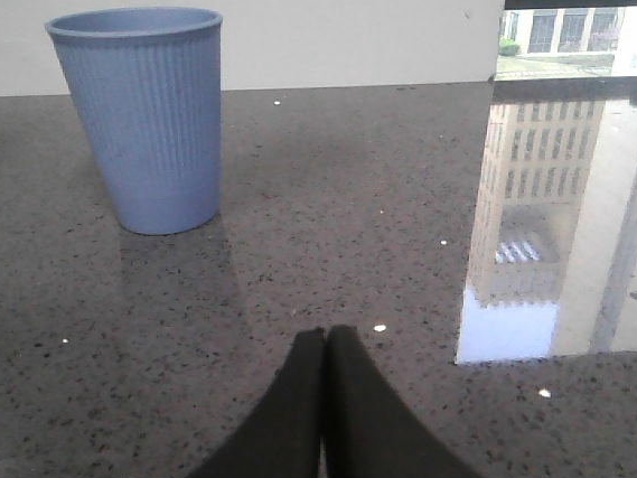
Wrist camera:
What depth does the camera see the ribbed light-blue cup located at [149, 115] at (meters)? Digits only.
0.256
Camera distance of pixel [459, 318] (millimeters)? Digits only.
236
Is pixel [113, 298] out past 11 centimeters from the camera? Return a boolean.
true
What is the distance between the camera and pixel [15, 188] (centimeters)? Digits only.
36.0
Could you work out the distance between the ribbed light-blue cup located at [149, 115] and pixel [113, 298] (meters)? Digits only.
0.085
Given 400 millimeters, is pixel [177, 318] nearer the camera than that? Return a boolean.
true
